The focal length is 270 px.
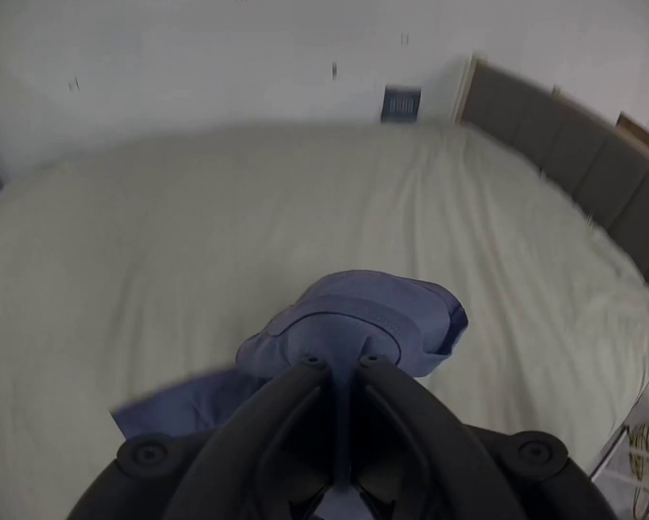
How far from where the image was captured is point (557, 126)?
21.71 inches

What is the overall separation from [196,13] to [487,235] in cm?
103.3

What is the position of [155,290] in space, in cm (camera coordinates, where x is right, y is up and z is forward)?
(-25.4, -5.1, 36.2)

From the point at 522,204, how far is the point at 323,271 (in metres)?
0.539

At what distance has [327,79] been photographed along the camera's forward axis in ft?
2.777

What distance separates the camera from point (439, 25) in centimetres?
72.9

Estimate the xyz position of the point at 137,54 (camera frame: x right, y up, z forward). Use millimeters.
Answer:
(-635, 648, 581)

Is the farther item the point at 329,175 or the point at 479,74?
the point at 479,74

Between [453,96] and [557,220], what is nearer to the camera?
[557,220]

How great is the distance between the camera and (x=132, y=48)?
1.831 feet

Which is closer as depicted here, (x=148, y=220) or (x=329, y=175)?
(x=148, y=220)

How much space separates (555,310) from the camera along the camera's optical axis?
370 mm

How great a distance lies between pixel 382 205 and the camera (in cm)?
52.5

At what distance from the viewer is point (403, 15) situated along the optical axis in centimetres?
69.0

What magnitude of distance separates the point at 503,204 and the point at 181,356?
70.2cm

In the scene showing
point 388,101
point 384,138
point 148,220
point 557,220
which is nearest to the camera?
point 148,220

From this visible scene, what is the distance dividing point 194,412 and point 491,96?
4.005ft

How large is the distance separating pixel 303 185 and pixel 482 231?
385mm

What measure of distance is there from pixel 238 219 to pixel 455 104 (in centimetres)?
112.0

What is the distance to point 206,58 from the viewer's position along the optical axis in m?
0.678

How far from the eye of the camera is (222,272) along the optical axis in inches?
15.54

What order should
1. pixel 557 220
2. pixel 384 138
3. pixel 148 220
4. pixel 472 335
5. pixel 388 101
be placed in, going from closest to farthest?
pixel 472 335, pixel 148 220, pixel 557 220, pixel 384 138, pixel 388 101

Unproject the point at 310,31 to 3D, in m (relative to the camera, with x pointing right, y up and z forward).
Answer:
(-0.061, 0.760, 0.695)
